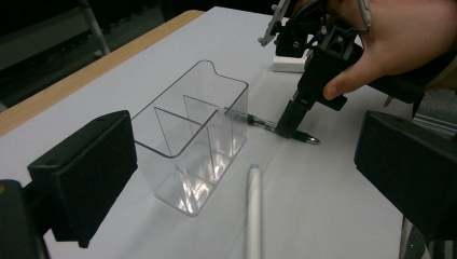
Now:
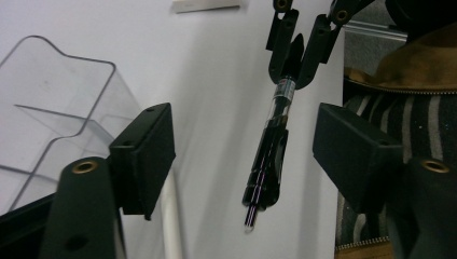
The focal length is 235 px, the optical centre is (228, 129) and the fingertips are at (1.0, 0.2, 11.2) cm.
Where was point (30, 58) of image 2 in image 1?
[198, 73]
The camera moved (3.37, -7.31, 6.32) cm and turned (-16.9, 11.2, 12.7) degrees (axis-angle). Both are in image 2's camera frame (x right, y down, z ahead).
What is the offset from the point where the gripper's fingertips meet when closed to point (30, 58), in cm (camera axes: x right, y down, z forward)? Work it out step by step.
Same point in image 1: (198, 73)
Lens distortion: small
Without the rotation = (198, 73) rotated by (16.9, -11.2, -12.7) degrees = (120, 2)
Disparity in x = 120 − 30 = 90 px
Pixels from centre = 120 − 228 = -108 px
Depth = (focal length × move right − pixels from centre × move ahead) ÷ disparity = (235 × 3.37 − (-108) × 6.32) ÷ 90 = (791.95 − (-682.56)) ÷ 90 = 1474.51 ÷ 90 = 16.4 cm
Right of the camera ≈ -14.0 cm
Down from the camera ≈ -5.0 cm
Offset = (right, down, depth) − fingertips = (-14.0, -5.0, 16.4) − (1.0, 0.2, 11.2) = (-15.0, -5.2, 5.2) cm
Between the fingers? no
